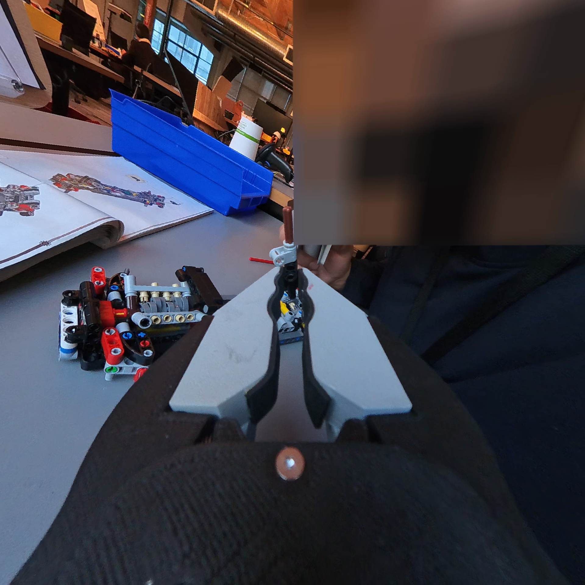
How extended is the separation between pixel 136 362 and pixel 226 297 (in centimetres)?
12.4

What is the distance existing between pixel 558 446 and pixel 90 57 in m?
6.046

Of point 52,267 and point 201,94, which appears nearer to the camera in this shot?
point 52,267

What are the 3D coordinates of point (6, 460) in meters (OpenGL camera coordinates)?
(-0.125, -0.073, -0.107)

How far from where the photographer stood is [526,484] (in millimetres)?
184

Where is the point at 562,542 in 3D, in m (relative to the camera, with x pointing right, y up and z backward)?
(0.187, -0.173, -0.170)

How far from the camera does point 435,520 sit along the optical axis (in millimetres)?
43

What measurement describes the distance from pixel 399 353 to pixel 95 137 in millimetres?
712

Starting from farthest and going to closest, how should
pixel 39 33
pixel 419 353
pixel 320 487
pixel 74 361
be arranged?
pixel 39 33 > pixel 419 353 > pixel 74 361 > pixel 320 487

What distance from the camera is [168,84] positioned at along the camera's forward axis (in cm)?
308.2

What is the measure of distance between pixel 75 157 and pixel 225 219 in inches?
9.31

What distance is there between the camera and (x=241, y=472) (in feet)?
0.159

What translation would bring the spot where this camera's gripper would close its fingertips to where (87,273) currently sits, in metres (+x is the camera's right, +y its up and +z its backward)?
(-0.177, 0.001, -0.060)

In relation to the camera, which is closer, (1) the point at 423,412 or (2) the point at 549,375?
(1) the point at 423,412

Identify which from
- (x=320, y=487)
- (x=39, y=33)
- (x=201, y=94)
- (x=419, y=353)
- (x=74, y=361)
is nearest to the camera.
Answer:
(x=320, y=487)

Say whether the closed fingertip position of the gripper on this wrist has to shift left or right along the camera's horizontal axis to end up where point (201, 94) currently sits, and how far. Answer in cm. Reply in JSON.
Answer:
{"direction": "left", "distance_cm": 33.3}

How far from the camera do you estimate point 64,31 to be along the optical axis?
2.893 metres

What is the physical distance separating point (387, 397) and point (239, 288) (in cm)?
26.1

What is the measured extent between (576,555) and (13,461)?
1.112 feet

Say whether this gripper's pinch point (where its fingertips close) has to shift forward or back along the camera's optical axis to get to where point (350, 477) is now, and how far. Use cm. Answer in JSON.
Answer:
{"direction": "back", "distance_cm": 10.4}

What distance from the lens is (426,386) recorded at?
6.9 cm

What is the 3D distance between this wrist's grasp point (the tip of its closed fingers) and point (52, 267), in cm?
20.1

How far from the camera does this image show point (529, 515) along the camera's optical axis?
0.179m

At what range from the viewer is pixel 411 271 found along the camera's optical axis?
304 millimetres

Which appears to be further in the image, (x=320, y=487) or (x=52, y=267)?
(x=52, y=267)

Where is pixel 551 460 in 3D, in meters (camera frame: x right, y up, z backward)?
(0.189, -0.123, -0.180)

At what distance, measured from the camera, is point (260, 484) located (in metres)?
0.047
